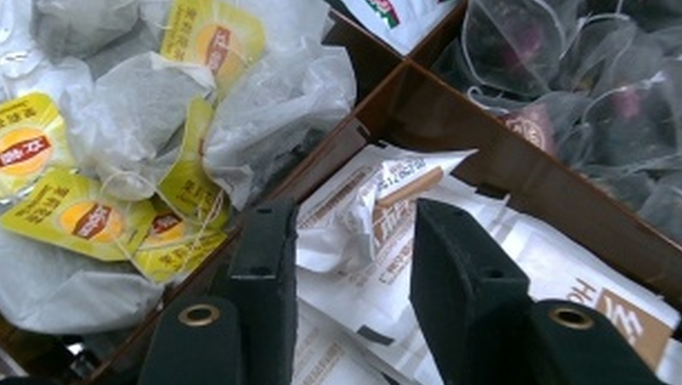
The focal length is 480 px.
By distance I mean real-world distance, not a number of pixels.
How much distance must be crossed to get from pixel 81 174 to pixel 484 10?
0.13 meters

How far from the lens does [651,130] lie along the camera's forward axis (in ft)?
0.51

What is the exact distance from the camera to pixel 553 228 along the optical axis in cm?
15.5

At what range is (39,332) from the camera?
9.8 cm

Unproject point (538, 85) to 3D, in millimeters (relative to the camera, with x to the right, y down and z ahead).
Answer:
(65, -35, 166)

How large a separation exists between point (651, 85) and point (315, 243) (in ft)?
0.38

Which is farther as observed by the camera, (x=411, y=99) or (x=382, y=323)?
(x=411, y=99)

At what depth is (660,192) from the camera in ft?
0.52

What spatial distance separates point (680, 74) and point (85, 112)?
0.17 meters

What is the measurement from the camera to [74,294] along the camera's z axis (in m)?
0.10

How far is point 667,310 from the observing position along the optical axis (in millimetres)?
141

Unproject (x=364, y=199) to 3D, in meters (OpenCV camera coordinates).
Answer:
(0.006, 0.002, 0.130)

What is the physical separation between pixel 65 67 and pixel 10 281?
2.93 inches

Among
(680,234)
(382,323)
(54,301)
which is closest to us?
(54,301)

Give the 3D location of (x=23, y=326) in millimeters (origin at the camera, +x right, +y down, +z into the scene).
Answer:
(-68, 29, 97)

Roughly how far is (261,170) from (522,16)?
9.7cm

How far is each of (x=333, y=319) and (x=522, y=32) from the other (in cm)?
10.9

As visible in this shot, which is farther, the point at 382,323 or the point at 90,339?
the point at 382,323

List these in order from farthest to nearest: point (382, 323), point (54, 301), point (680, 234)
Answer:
point (680, 234), point (382, 323), point (54, 301)

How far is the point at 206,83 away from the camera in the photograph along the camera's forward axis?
0.469 ft

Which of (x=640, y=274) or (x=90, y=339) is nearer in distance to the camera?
(x=90, y=339)

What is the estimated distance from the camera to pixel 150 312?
102 mm

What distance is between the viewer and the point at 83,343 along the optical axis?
4.18 inches
